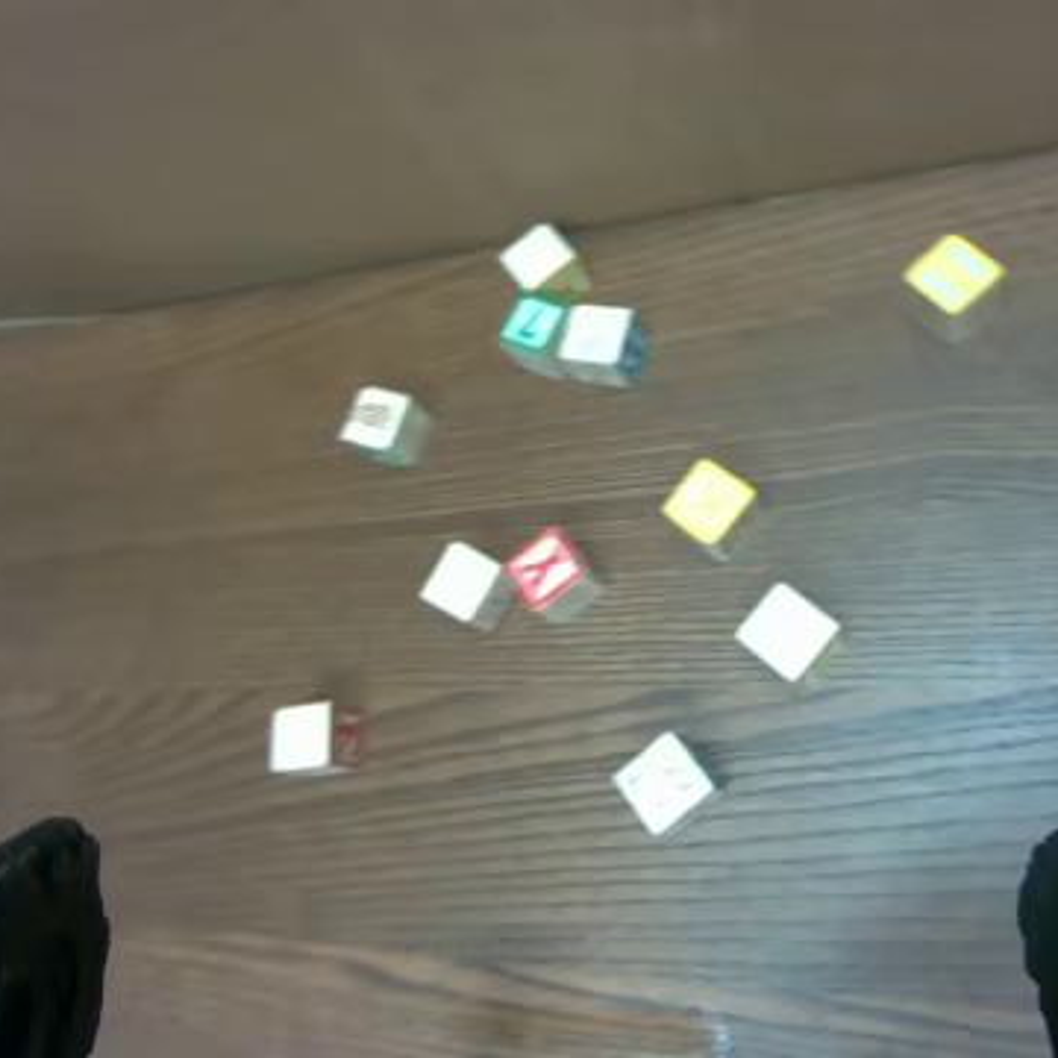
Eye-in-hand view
Does the letter cube at column 556, row 586 measure less than 8 centimeters from side to side? Return a boolean.
true
